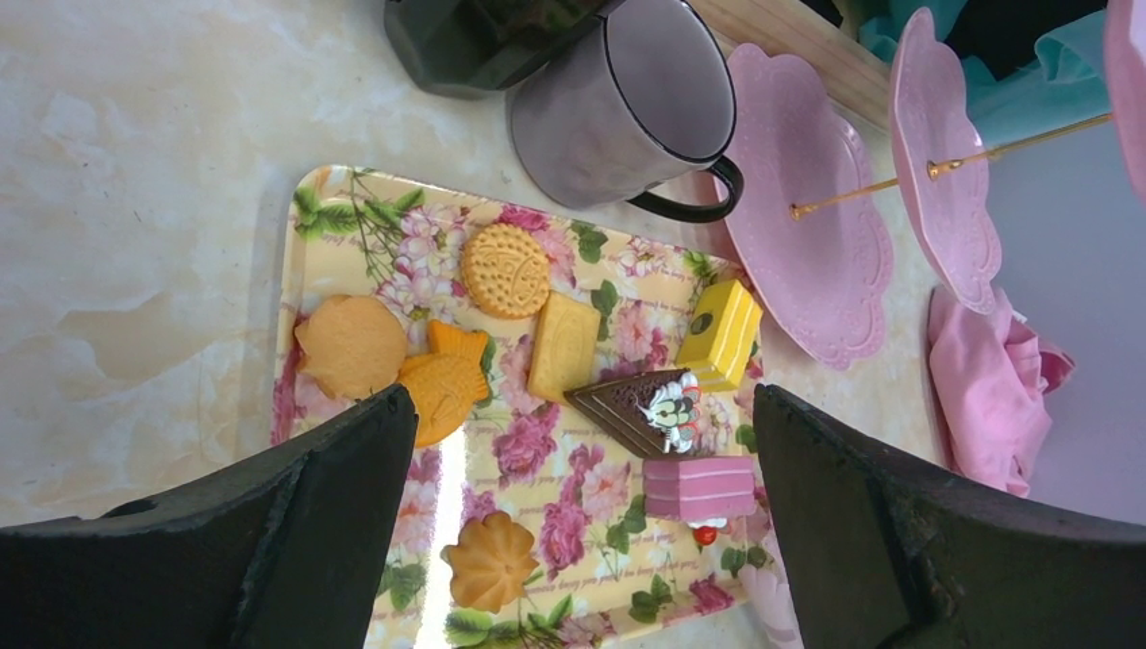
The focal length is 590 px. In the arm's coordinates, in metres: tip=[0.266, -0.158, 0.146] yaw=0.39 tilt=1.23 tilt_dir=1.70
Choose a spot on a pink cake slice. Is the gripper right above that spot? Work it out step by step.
Pink cake slice: at (698, 487)
Where the gripper would land: (400, 435)
Error right in the image ≈ 0.157 m
Error up in the image ≈ -0.020 m
Image right, in the arm's axes = (cos(yaw), sin(yaw)) = (cos(0.39), sin(0.39)) = (0.925, 0.380)
Image up, in the arm's axes = (-sin(yaw), cos(yaw)) = (-0.380, 0.925)
Move = error right * image right + error up * image up = 0.157 * (0.925, 0.380) + (-0.020) * (-0.380, 0.925) = (0.153, 0.041) m
Goal = tip + move = (0.266, -0.158) + (0.153, 0.041) = (0.419, -0.117) m
Distance to move = sqrt(0.153^2 + 0.041^2) = 0.158 m
Lined up (within 0.02 m)? 0.158 >= 0.02, so no
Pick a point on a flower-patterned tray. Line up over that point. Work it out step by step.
Flower-patterned tray: at (626, 578)
Where the gripper would land: (400, 435)
Error right in the image ≈ 0.131 m
Error up in the image ≈ -0.067 m
Image right, in the arm's axes = (cos(yaw), sin(yaw)) = (cos(0.39), sin(0.39)) = (0.925, 0.380)
Image up, in the arm's axes = (-sin(yaw), cos(yaw)) = (-0.380, 0.925)
Move = error right * image right + error up * image up = 0.131 * (0.925, 0.380) + (-0.067) * (-0.380, 0.925) = (0.147, -0.012) m
Goal = tip + move = (0.266, -0.158) + (0.147, -0.012) = (0.413, -0.170) m
Distance to move = sqrt(0.147^2 + (-0.012)^2) = 0.147 m
Lined up before the move (within 0.02 m)? 0.147 >= 0.02, so no
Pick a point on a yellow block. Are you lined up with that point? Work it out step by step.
Yellow block: at (714, 352)
Where the gripper would land: (400, 435)
Error right in the image ≈ 0.172 m
Error up in the image ≈ 0.057 m
Image right, in the arm's axes = (cos(yaw), sin(yaw)) = (cos(0.39), sin(0.39)) = (0.925, 0.380)
Image up, in the arm's axes = (-sin(yaw), cos(yaw)) = (-0.380, 0.925)
Move = error right * image right + error up * image up = 0.172 * (0.925, 0.380) + 0.057 * (-0.380, 0.925) = (0.137, 0.118) m
Goal = tip + move = (0.266, -0.158) + (0.137, 0.118) = (0.403, -0.040) m
Distance to move = sqrt(0.137^2 + 0.118^2) = 0.181 m
Lined up (within 0.02 m)? 0.181 >= 0.02, so no
